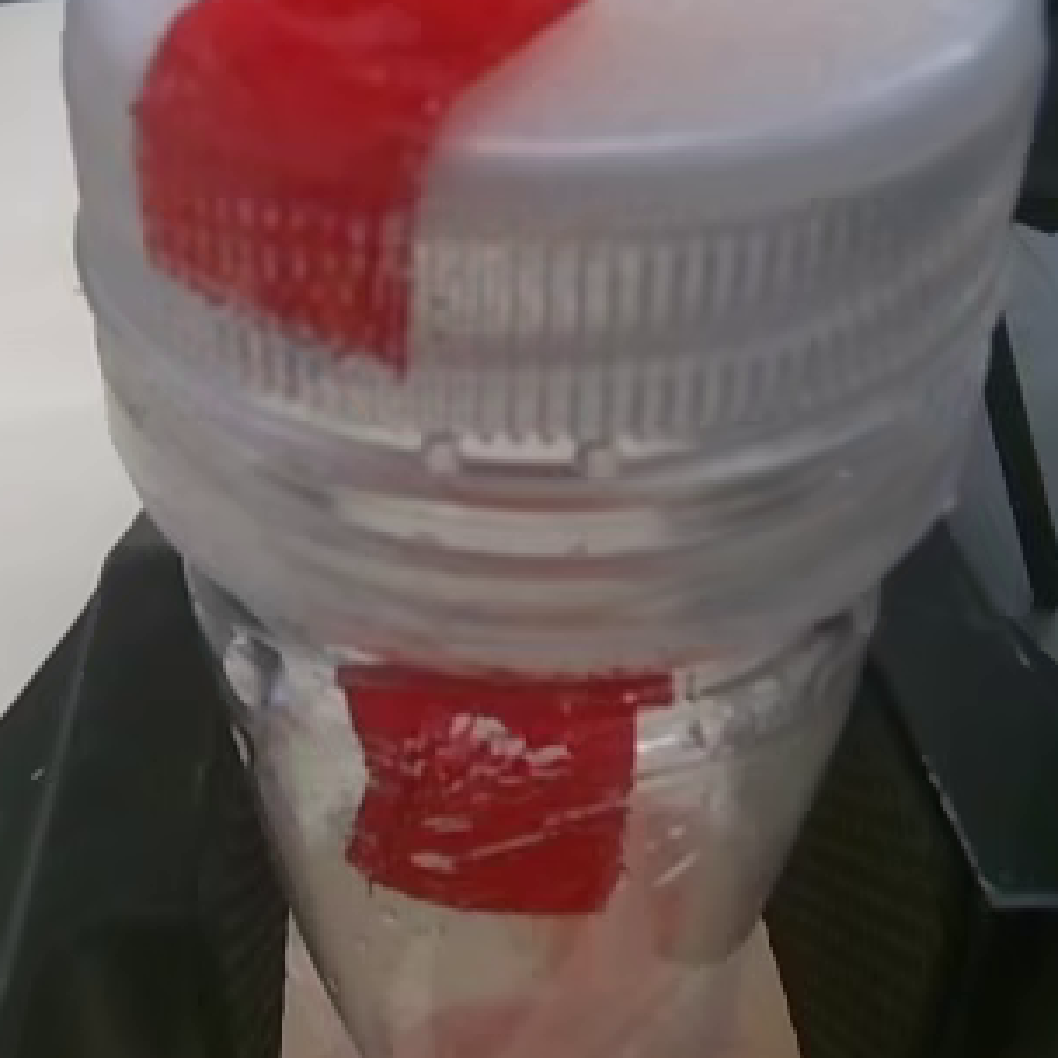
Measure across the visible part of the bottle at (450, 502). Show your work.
Actual size ≈ 3.3 cm
Edge pixels: (144, 502), (944, 502)
Apparent size = 944 − 144 = 800 px
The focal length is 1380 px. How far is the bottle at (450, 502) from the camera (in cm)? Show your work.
Depth = focal length × actual size / apparent size = 1380 × 3.3 / 800 = 5.7 cm
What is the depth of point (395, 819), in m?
0.058
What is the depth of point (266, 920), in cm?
6.7
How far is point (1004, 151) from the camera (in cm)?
5.4
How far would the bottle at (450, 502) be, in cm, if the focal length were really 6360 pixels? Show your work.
Depth = focal length × actual size / apparent size = 6360 × 3.3 / 800 = 26.2 cm
